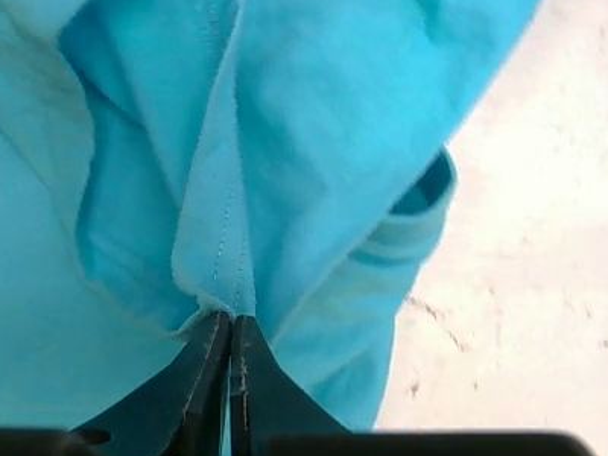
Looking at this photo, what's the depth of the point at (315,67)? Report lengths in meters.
0.182
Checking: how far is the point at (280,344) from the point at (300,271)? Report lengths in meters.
0.034
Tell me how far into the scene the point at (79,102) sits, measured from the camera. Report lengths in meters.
0.178
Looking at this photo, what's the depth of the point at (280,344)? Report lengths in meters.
0.197
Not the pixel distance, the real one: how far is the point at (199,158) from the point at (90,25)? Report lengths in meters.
0.053
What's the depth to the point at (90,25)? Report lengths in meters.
0.171
